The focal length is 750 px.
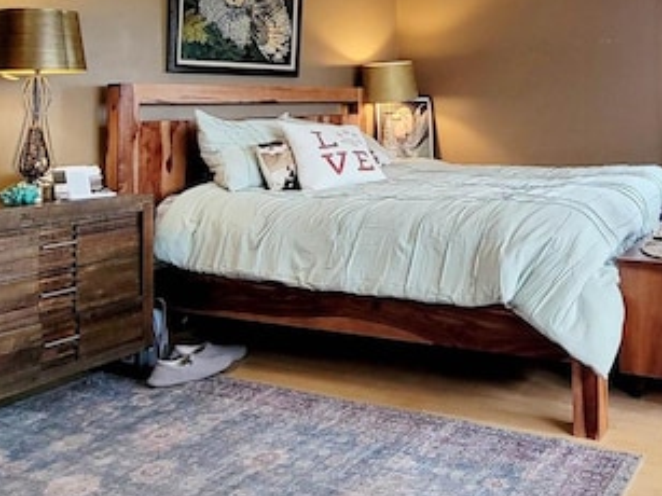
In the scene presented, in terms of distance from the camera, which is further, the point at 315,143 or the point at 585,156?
the point at 585,156

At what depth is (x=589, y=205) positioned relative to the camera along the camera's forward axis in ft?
9.21

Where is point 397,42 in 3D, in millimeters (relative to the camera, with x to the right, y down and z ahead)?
(549, -1680, 5972)

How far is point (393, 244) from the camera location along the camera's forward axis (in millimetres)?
2899

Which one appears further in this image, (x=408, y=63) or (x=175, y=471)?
(x=408, y=63)

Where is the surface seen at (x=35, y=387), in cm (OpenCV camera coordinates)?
(-107, 49, 294)

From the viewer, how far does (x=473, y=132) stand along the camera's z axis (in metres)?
5.73

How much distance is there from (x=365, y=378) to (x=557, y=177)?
1.47 meters

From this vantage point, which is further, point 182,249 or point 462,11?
point 462,11

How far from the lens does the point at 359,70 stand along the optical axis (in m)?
5.54

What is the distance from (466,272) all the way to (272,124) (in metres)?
1.87

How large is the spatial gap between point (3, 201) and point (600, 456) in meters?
2.38

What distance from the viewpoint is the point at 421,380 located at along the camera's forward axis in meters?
3.21

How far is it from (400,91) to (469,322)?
291 centimetres

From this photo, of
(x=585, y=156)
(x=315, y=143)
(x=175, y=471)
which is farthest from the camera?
(x=585, y=156)

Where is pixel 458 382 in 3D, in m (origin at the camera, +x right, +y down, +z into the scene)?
(0.53, 0.55, 3.16)

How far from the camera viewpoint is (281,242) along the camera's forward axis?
319 centimetres

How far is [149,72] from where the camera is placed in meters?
3.97

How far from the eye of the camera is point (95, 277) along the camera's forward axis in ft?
10.2

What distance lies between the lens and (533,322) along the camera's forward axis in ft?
8.26

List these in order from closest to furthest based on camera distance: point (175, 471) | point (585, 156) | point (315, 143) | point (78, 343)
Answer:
1. point (175, 471)
2. point (78, 343)
3. point (315, 143)
4. point (585, 156)

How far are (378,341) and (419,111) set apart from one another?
8.25ft

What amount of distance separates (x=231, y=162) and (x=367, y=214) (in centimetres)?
98
